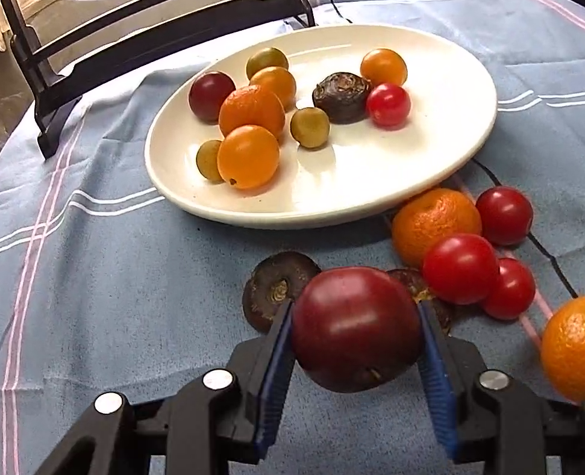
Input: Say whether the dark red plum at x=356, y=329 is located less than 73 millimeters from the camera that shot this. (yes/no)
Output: No.
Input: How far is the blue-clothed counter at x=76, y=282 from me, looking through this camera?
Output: 211 millimeters.
